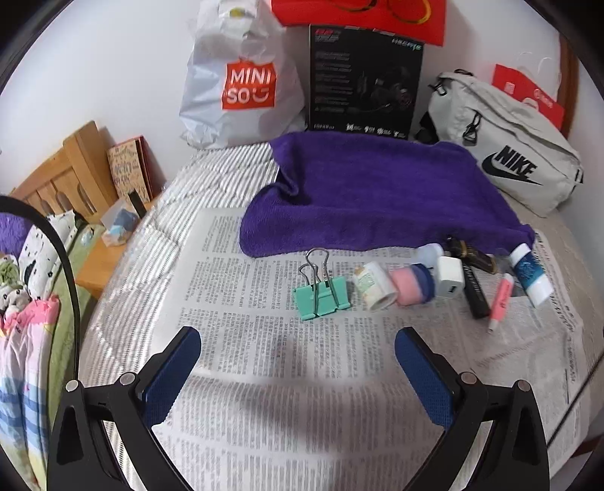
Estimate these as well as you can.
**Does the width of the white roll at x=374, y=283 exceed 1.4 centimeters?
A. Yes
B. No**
A

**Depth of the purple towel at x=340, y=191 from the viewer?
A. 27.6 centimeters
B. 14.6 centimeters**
A

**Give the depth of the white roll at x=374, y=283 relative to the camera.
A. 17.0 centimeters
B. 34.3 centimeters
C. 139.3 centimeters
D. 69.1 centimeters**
A

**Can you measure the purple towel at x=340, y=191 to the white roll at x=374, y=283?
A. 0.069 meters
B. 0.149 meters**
B

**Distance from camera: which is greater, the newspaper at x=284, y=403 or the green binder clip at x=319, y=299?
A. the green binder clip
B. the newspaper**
A

